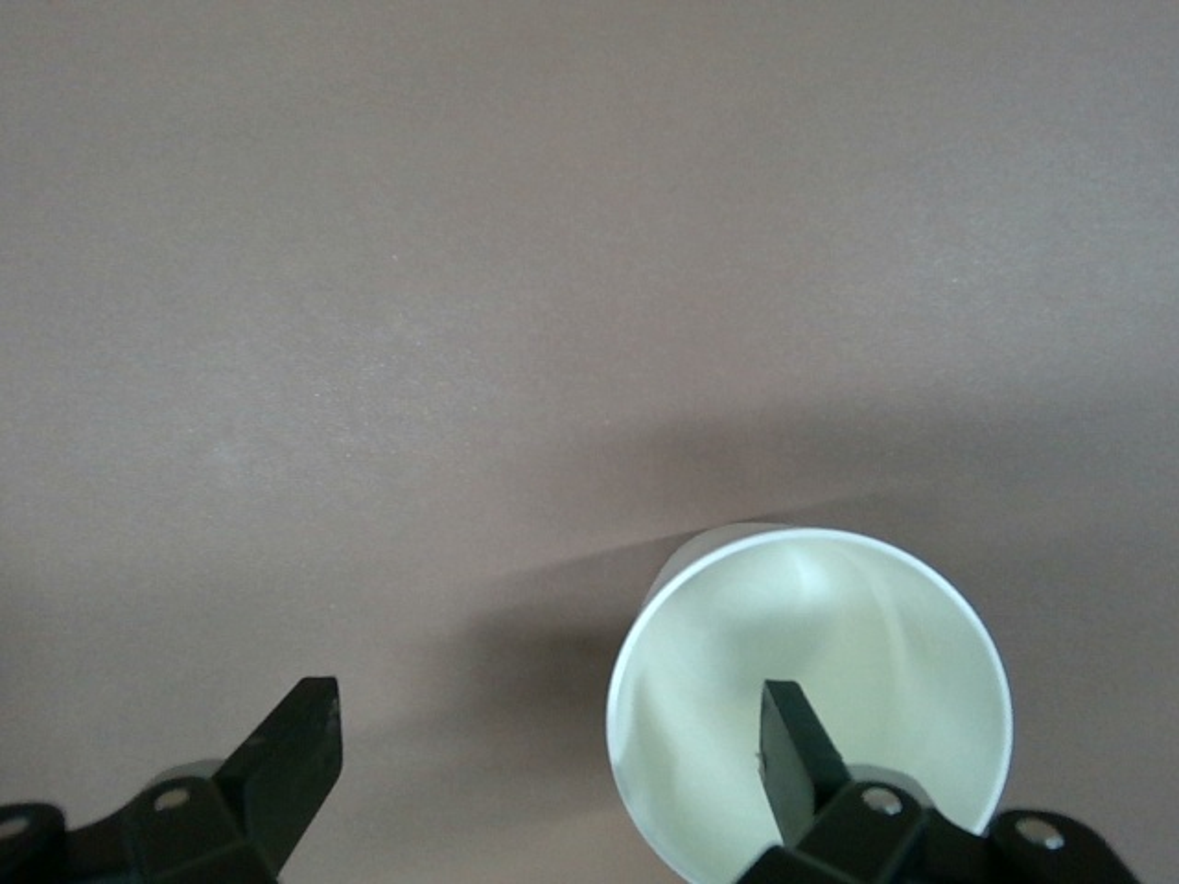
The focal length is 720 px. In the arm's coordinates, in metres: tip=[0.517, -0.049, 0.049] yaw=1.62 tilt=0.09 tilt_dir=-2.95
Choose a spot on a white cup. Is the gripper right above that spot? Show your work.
White cup: pixel (833, 612)
Where the gripper would land: (565, 652)
Gap right in the picture ≈ 0.082 m
Gap up in the picture ≈ 0.013 m
Picture right, in the arm's axes = (cos(yaw), sin(yaw)) = (cos(1.62), sin(1.62)) = (-0.049, 0.999)
Picture up, in the arm's axes = (-sin(yaw), cos(yaw)) = (-0.999, -0.049)
Move = gap right × picture right + gap up × picture up = 0.082 × (-0.049, 0.999) + 0.013 × (-0.999, -0.049) = (-0.017, 0.081) m
New position = tip + move = (0.517, -0.049) + (-0.017, 0.081) = (0.500, 0.032) m
Distance to move = √((-0.017)² + 0.081²) = 0.083 m
Lined up (within 0.02 m)? 0.083 ≥ 0.02, so no
